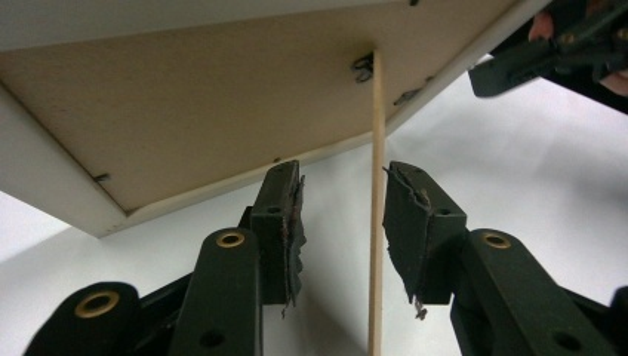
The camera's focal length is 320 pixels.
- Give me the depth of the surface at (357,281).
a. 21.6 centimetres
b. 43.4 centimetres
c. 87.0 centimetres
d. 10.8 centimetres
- a
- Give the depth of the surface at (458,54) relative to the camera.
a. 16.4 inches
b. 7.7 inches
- b
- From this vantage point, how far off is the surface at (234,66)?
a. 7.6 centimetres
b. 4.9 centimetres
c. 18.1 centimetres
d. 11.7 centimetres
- d
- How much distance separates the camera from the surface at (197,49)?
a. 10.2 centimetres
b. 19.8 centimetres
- a
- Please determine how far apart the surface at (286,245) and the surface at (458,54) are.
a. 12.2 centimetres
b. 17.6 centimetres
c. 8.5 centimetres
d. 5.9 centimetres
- b
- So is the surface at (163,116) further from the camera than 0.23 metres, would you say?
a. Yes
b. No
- b
